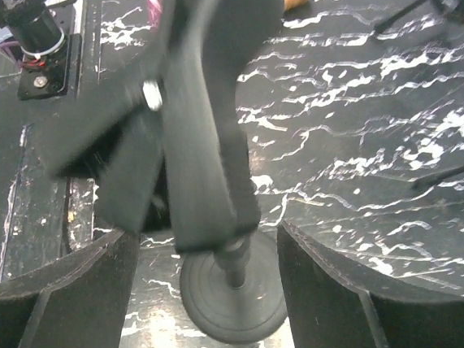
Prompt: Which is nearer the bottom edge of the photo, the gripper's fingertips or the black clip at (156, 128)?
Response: the gripper's fingertips

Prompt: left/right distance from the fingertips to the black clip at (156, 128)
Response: 0.9 centimetres to the left

